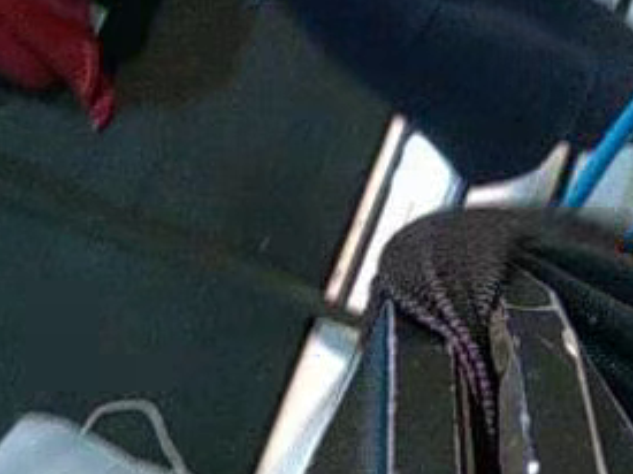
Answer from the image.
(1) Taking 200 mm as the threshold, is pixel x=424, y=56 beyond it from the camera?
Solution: Yes.
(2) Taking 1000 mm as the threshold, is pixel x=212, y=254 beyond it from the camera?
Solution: No.
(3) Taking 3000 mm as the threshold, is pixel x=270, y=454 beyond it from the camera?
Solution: No.
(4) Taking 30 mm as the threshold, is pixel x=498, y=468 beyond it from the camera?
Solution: Yes.
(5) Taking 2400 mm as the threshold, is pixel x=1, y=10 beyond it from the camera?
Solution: No.
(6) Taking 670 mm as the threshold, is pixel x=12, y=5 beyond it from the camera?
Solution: Yes.
